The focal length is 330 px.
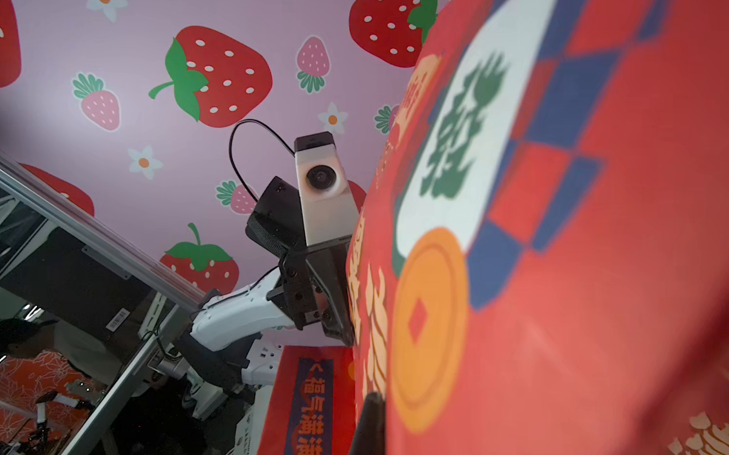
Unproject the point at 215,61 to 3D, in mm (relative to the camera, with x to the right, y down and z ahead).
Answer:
(-282, -297, 649)

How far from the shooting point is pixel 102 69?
0.63 m

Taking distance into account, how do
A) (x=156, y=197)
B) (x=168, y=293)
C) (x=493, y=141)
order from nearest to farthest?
(x=493, y=141) < (x=156, y=197) < (x=168, y=293)

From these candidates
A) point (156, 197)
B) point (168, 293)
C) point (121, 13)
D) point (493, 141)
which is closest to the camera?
point (493, 141)

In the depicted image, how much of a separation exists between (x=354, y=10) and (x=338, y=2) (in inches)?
1.30

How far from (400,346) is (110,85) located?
78.1 cm

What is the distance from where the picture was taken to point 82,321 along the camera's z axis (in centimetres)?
80.2

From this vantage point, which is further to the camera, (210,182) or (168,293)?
(168,293)

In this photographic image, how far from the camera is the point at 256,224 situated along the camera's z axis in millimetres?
354

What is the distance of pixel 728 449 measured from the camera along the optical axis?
0.31 meters

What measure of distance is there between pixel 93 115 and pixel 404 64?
0.61 m

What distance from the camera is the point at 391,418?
0.08 meters

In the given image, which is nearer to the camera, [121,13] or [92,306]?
[121,13]

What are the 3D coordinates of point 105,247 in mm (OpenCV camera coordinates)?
(-533, 39, 722)

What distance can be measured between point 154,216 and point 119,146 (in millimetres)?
143

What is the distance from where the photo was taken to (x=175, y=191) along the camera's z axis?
71.9 centimetres

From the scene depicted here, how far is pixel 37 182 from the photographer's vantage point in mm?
676

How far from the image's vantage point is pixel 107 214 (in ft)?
2.35

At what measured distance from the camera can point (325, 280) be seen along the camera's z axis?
24.0cm

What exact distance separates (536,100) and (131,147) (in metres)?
0.80

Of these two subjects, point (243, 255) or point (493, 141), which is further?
point (243, 255)

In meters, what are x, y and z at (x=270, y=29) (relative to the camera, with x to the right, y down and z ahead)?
(-0.177, -0.353, 0.641)

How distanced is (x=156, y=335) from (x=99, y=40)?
1.964 ft
